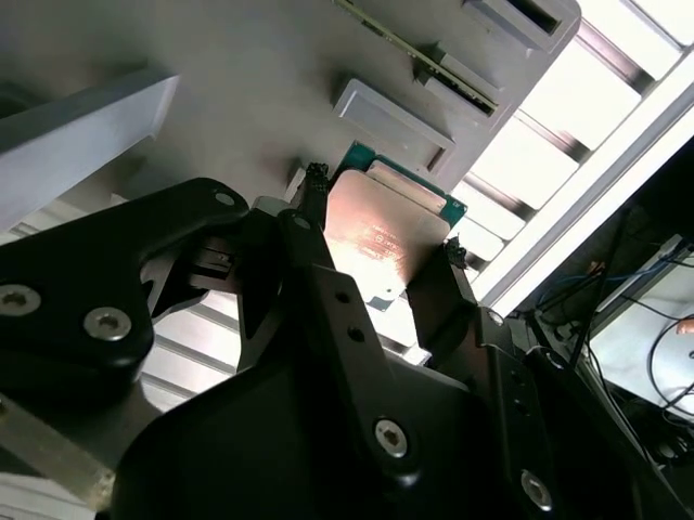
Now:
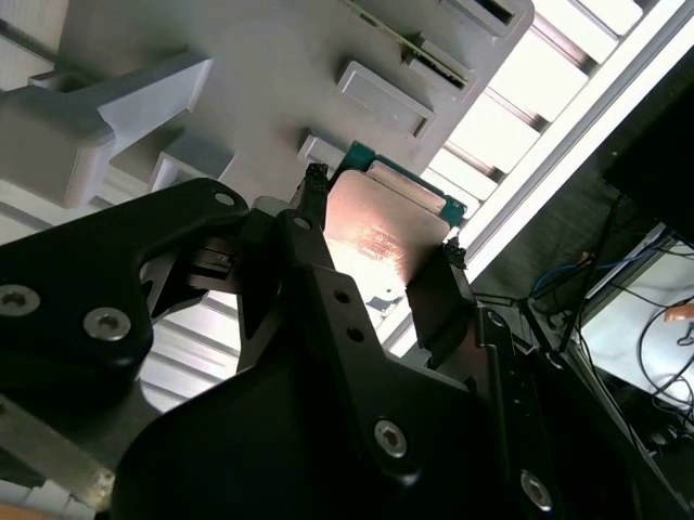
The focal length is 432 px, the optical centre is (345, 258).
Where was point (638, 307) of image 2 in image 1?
[649, 319]
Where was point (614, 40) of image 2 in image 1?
[677, 51]
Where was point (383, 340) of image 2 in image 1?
hidden
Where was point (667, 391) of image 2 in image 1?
[678, 405]
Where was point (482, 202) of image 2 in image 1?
[506, 241]
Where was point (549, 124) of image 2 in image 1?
[590, 152]
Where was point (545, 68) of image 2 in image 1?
[590, 86]
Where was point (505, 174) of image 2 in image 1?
[535, 211]
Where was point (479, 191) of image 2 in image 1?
[504, 229]
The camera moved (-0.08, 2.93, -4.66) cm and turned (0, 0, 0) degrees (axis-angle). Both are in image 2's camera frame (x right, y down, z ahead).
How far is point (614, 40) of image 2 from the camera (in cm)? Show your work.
In image 1: (677, 51)
Lens distortion: small
With the camera's turn undone = (677, 51) rotated by (0, 0, 0) degrees = (677, 51)
Parallax in x = 677 − 614 = 63 px
Pixels from centre = 677 − 345 = 332 px
Depth = (focal length × move right − pixels from centre × move ahead) ÷ parallax = (432 × (-0.08) − 332 × (-4.66)) ÷ 63 = (-34.56 − (-1547.12)) ÷ 63 = 1512.56 ÷ 63 = 24.0 cm
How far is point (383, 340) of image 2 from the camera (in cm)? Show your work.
In image 1: hidden, so can't triangulate
Depth ≈ 35.8 cm
